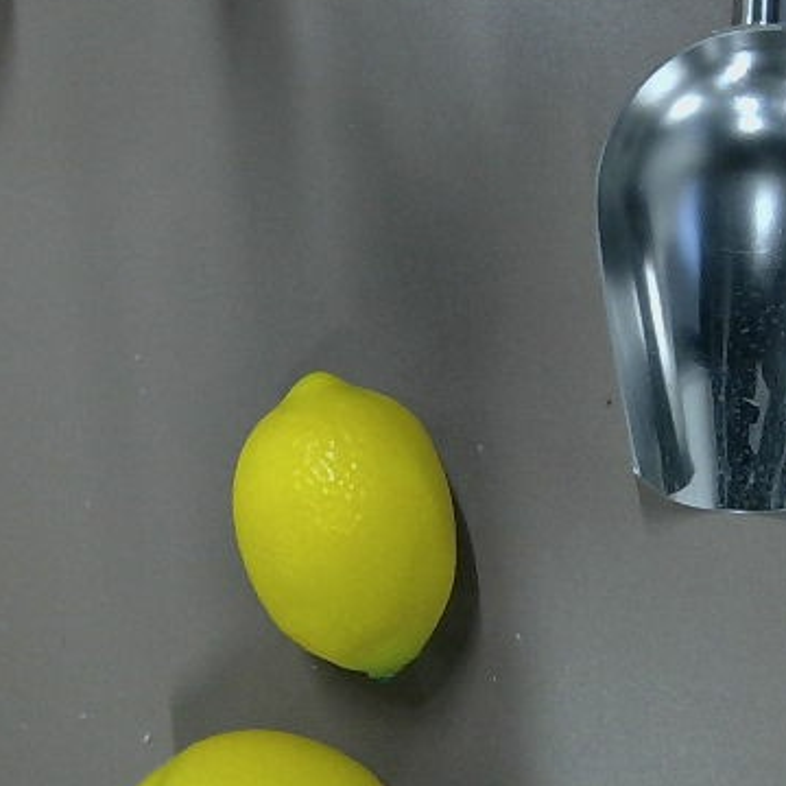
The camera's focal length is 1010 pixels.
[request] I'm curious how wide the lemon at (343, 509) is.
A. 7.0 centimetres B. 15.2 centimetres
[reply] A
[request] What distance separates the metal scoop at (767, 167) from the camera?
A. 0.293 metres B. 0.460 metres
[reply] A
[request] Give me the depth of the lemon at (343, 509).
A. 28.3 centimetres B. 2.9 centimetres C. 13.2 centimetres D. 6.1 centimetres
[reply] A
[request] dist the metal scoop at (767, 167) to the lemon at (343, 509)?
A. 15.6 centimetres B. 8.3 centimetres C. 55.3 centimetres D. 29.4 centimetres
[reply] A
